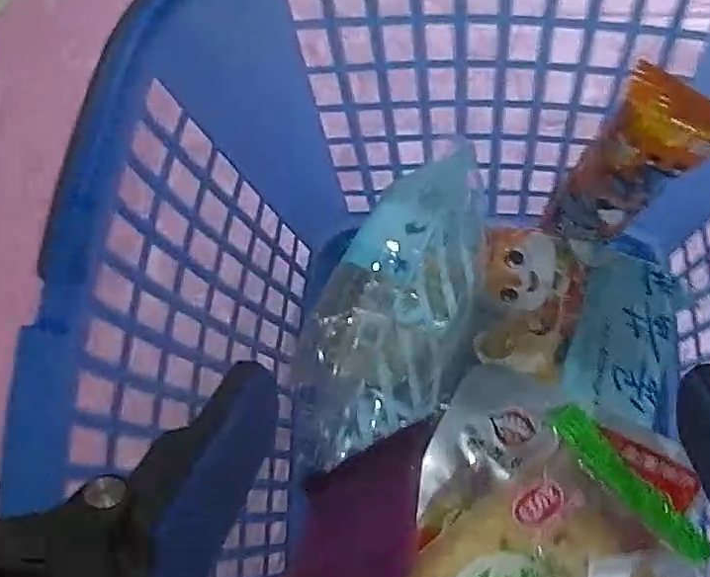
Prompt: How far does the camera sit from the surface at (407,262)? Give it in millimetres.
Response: 150 millimetres.

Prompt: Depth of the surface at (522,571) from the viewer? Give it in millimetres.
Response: 152 millimetres.

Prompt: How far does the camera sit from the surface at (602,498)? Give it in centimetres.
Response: 15.2 centimetres.

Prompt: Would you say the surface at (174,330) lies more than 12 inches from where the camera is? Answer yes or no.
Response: No.

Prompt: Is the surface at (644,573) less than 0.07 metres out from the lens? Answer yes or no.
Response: No.

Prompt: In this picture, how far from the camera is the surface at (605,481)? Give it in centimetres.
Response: 15.4 centimetres.

